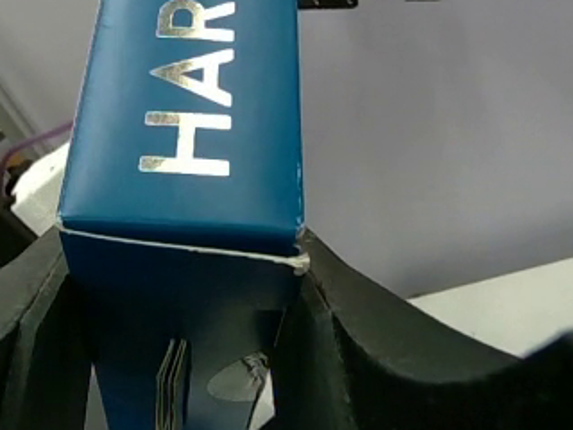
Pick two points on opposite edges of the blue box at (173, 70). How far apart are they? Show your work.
True size ≈ 3.4 cm
Edge pixels: (87, 73), (298, 66)
Size in pixels = √((298 - 87)² + (73 - 66)²) = 211 px
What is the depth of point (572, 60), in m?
0.729
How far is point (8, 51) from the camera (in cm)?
88.5
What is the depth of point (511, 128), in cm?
78.1
